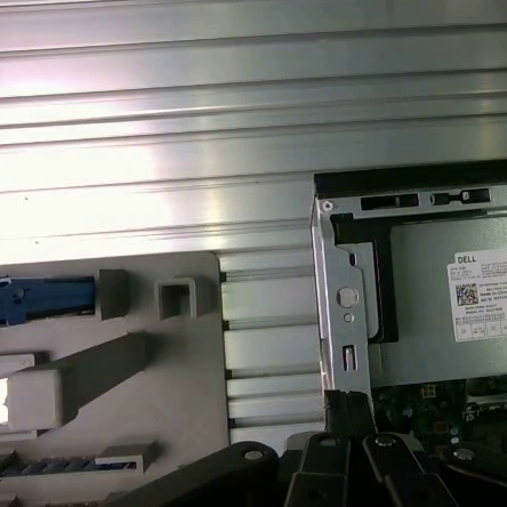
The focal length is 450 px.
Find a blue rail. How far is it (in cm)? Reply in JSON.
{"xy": [21, 298], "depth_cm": 24.3}
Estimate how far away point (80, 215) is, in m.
0.37
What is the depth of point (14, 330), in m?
0.36
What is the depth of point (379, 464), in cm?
10.3
